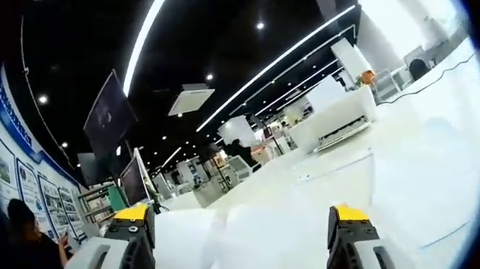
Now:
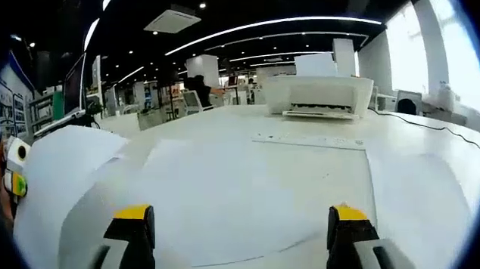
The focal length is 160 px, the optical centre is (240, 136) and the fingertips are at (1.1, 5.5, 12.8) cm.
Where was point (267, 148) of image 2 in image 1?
[307, 187]
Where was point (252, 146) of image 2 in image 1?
[296, 190]
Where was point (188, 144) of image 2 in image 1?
[254, 204]
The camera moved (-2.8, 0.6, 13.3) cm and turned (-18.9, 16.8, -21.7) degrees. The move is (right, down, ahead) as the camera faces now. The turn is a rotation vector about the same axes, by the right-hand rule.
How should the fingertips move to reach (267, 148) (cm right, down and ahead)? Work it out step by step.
Match in image 1: (307, 187)
Lens distortion: too large to triangulate
Depth ≈ 29.3 cm
Right of the camera = (x − centre x) × depth / focal length = (267 − 240) × 29.3 / 160 = 4.9 cm
Down from the camera = (y − centre y) × depth / focal length = (148 − 136) × 29.3 / 160 = 2.2 cm
Offset = (right, down, depth) − fingertips = (4.9, 2.2, 29.3) − (1.1, 5.5, 12.8) = (3.8, -3.3, 16.5) cm
Between the fingers? no
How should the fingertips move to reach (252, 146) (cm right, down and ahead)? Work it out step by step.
Match in image 1: (296, 190)
Lens distortion: too large to triangulate
Depth ≈ 30.5 cm
Right of the camera = (x − centre x) × depth / focal length = (252 − 240) × 30.5 / 160 = 2.3 cm
Down from the camera = (y − centre y) × depth / focal length = (146 − 136) × 30.5 / 160 = 1.9 cm
Offset = (right, down, depth) − fingertips = (2.3, 1.9, 30.5) − (1.1, 5.5, 12.8) = (1.2, -3.6, 17.7) cm
Between the fingers? no
